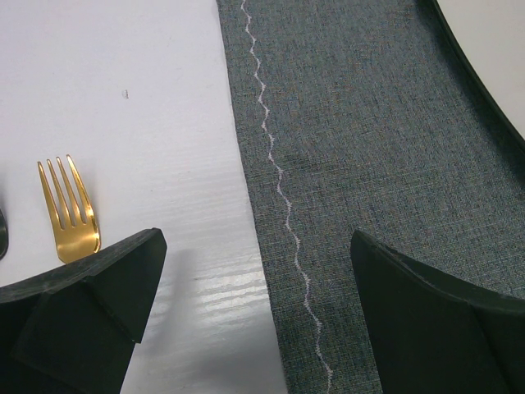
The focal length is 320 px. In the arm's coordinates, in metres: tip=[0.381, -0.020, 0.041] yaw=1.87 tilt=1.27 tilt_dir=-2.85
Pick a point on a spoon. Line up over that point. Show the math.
Spoon: pixel (4, 240)
Spot straight below the gripper: (256, 249)
Offset right in the image ≈ -0.140 m
Offset up in the image ≈ 0.003 m
Image right, in the arm's axes = (cos(yaw), sin(yaw)) = (cos(1.87), sin(1.87)) = (-0.295, 0.956)
Image up, in the arm's axes = (-sin(yaw), cos(yaw)) = (-0.956, -0.295)
Move = offset right · image right + offset up · image up = -0.140 · (-0.295, 0.956) + 0.003 · (-0.956, -0.295) = (0.038, -0.135) m
New position = tip + move = (0.381, -0.020) + (0.038, -0.135) = (0.419, -0.155) m
Length of the move = √(0.038² + (-0.135)²) = 0.140 m
Lined up before moving (within 0.02 m)? 0.140 ≥ 0.02, so no
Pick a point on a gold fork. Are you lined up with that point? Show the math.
Gold fork: pixel (77, 235)
Spot straight below the gripper: (256, 249)
Offset right in the image ≈ -0.099 m
Offset up in the image ≈ 0.005 m
Image right, in the arm's axes = (cos(yaw), sin(yaw)) = (cos(1.87), sin(1.87)) = (-0.295, 0.956)
Image up, in the arm's axes = (-sin(yaw), cos(yaw)) = (-0.956, -0.295)
Move = offset right · image right + offset up · image up = -0.099 · (-0.295, 0.956) + 0.005 · (-0.956, -0.295) = (0.024, -0.096) m
New position = tip + move = (0.381, -0.020) + (0.024, -0.096) = (0.405, -0.116) m
Length of the move = √(0.024² + (-0.096)²) = 0.099 m
Lined up (within 0.02 m)? 0.099 ≥ 0.02, so no
